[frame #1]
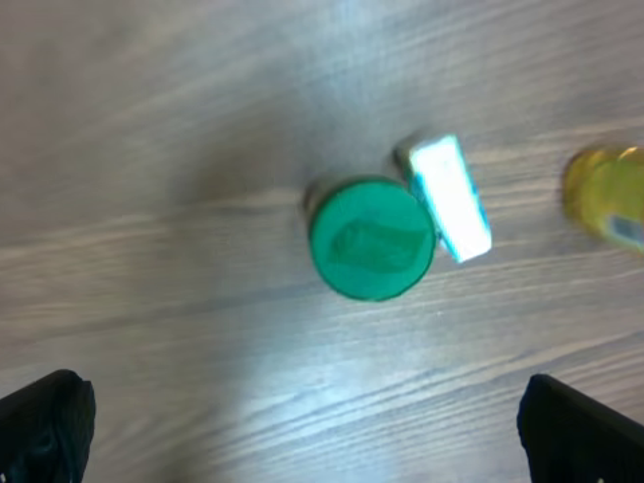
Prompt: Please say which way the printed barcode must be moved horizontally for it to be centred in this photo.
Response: Left

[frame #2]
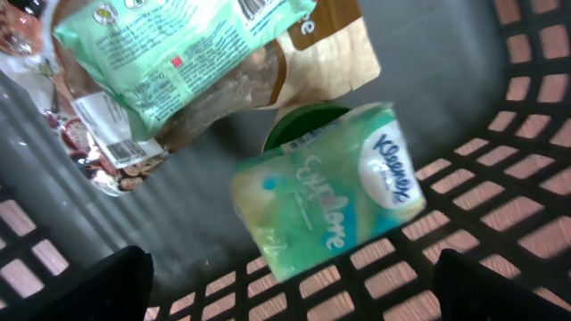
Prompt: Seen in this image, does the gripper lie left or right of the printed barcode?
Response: Right

